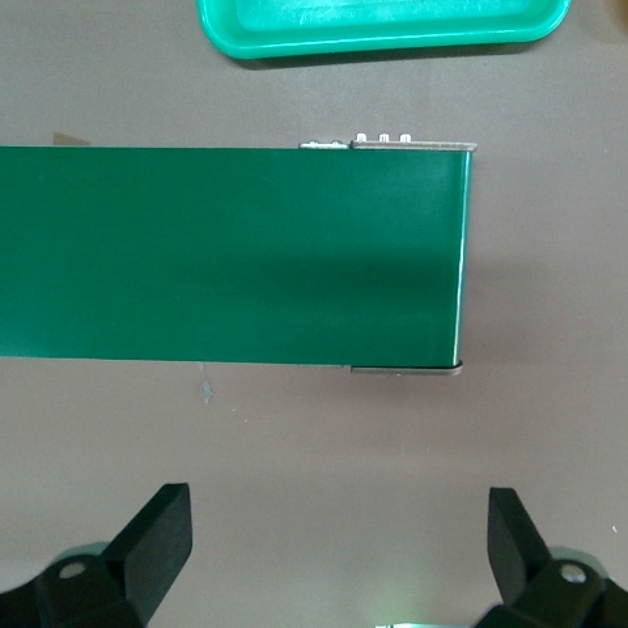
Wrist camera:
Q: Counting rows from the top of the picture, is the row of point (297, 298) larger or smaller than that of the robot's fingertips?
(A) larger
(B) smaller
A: B
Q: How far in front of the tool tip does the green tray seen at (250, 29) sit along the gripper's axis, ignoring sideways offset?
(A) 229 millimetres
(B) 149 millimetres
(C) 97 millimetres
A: A
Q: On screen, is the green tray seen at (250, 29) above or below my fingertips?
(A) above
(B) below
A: A
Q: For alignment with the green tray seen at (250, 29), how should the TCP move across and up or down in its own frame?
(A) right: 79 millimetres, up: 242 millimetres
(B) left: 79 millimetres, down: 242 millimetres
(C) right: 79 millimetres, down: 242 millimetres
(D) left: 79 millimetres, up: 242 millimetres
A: D
